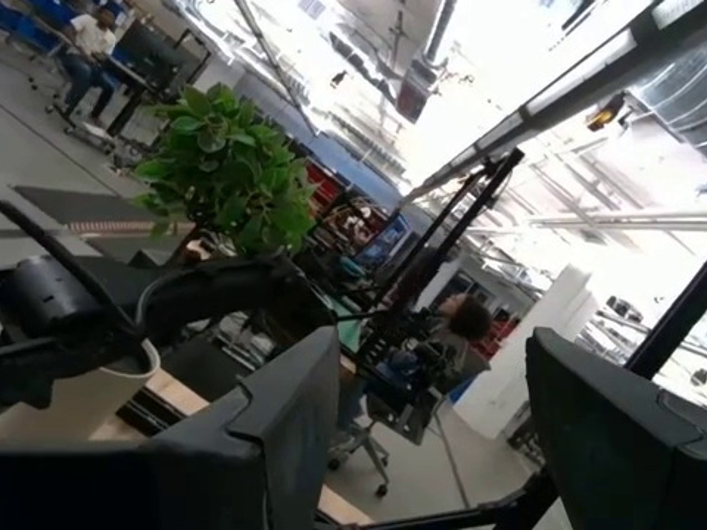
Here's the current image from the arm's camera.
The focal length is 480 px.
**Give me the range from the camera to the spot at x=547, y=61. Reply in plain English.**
The z-distance from the camera to the spot at x=547, y=61 is 262.6cm.

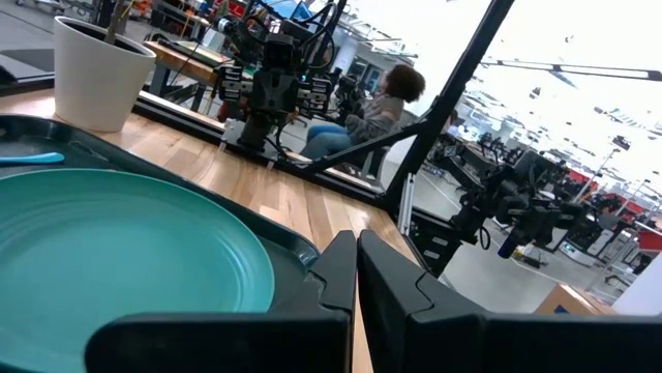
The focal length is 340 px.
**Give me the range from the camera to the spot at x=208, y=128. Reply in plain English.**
The z-distance from the camera to the spot at x=208, y=128 is 74.6cm.

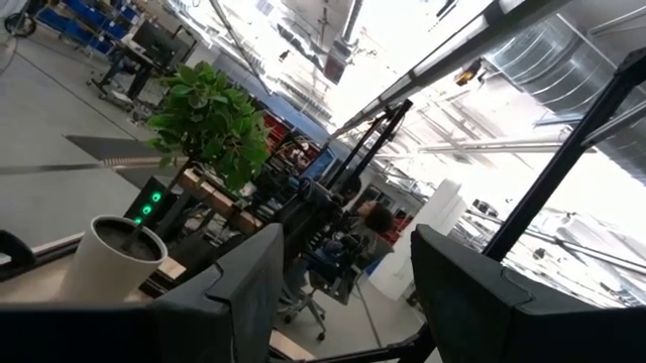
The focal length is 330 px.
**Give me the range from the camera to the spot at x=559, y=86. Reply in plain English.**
The z-distance from the camera to the spot at x=559, y=86 is 217.1cm.

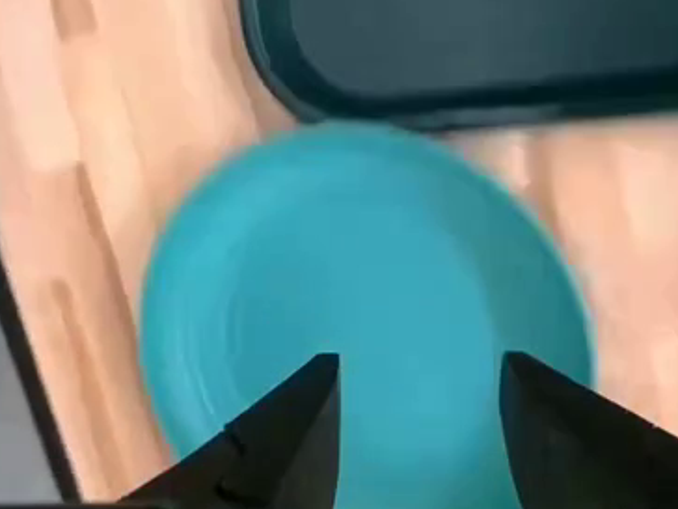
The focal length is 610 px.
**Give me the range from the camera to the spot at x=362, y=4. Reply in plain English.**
The z-distance from the camera to the spot at x=362, y=4 is 31.9cm.

